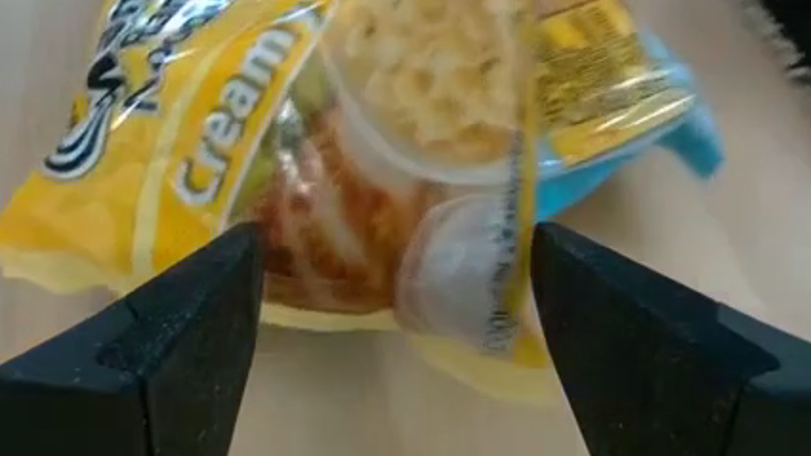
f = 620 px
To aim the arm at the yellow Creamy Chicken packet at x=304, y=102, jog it one inch to the left and one inch up.
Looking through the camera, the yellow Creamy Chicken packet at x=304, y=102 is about four inches away.
